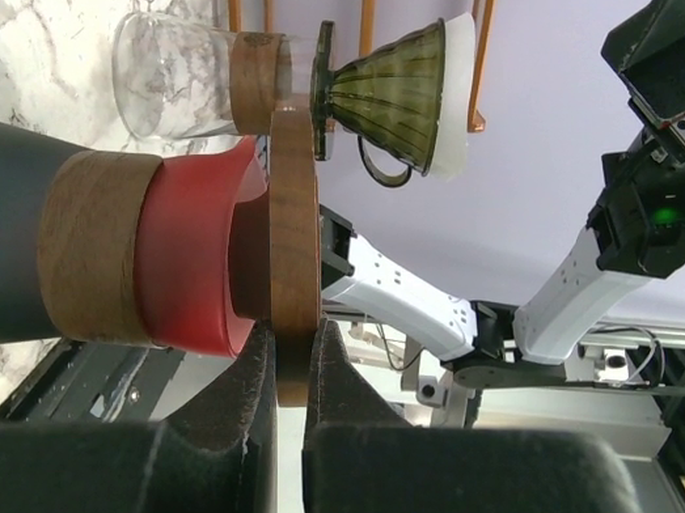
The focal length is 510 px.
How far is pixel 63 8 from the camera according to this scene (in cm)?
27.2

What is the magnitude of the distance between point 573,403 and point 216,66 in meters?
3.340

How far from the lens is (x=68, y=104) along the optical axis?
0.929ft

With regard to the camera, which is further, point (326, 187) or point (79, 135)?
point (326, 187)

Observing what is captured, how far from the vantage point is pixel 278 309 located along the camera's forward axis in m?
0.129

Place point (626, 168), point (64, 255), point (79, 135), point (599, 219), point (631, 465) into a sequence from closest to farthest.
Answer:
point (64, 255), point (79, 135), point (626, 168), point (599, 219), point (631, 465)

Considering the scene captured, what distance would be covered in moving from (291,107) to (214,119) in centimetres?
5.7

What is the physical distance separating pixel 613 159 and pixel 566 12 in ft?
1.054

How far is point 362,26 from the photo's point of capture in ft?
2.200

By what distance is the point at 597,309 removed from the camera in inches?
20.21

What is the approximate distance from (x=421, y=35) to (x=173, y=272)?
0.843 ft

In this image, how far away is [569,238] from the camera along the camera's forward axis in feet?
2.662

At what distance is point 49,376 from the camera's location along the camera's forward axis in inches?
11.27

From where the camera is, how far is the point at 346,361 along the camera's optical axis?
0.354 feet

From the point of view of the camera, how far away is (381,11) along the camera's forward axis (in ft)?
2.202

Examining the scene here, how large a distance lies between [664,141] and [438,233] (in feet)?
1.726

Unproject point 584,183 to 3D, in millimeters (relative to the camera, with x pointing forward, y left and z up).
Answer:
(763, -354, 106)

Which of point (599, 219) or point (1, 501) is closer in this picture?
point (1, 501)

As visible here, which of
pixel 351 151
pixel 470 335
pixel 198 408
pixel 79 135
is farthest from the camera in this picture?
pixel 351 151

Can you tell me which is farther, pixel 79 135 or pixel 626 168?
pixel 626 168

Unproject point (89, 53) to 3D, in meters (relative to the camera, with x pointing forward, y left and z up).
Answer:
(0.301, 0.151, 0.122)

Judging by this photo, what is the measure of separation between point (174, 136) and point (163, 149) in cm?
6.3

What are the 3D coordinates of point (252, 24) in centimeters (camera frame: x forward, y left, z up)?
(63.6, 11.2, 28.8)
